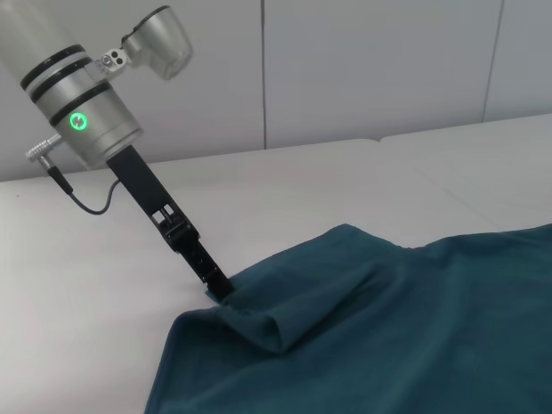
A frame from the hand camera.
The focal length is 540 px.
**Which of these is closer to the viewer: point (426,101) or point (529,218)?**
Point (529,218)

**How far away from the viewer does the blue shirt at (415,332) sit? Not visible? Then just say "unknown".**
~45.1 centimeters

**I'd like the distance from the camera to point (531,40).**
~88.1 centimeters

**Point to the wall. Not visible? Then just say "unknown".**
(344,56)

